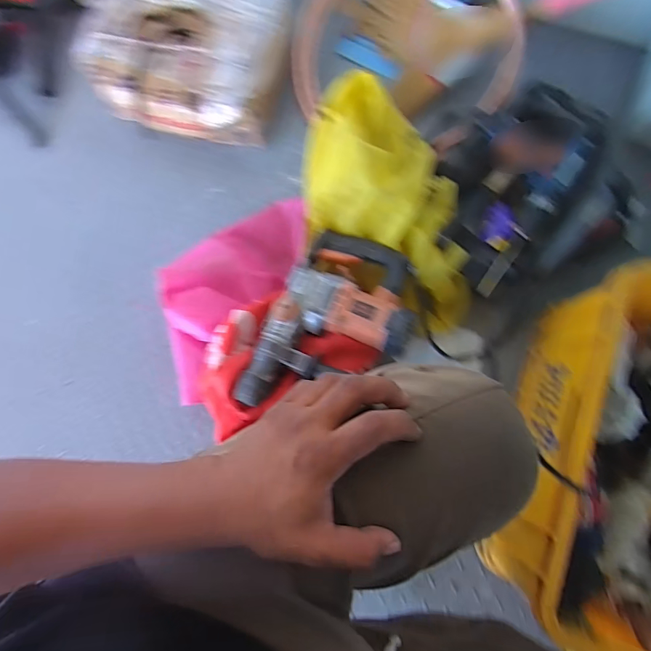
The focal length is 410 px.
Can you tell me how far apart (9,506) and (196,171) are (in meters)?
0.737

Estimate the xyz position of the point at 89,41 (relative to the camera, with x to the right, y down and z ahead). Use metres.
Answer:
(-0.438, -0.526, 0.751)

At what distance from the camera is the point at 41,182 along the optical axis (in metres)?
0.821

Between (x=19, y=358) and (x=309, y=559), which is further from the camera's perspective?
(x=19, y=358)

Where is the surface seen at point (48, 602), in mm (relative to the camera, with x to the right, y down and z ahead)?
(-206, 206, 301)

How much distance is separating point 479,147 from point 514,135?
0.057 metres

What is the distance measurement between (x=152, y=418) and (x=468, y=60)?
907 millimetres

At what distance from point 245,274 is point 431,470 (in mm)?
520

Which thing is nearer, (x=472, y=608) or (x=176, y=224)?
(x=472, y=608)

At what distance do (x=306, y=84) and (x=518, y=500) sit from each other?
83.3cm

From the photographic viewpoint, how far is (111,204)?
0.812 meters

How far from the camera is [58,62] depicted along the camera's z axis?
833 millimetres

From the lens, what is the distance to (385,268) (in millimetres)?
688

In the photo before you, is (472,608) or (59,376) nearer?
(472,608)

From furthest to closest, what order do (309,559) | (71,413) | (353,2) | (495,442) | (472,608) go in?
1. (353,2)
2. (71,413)
3. (472,608)
4. (495,442)
5. (309,559)

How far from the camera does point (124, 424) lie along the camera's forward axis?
0.753m

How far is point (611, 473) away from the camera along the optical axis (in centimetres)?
63.6

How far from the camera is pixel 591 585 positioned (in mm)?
547

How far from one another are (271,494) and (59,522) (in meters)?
0.131

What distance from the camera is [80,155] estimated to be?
2.733 feet

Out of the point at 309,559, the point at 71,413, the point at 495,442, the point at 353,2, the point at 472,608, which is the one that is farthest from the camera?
the point at 353,2

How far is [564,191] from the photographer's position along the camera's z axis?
657 millimetres

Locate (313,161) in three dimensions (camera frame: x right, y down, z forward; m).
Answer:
(-0.022, -0.300, 0.742)
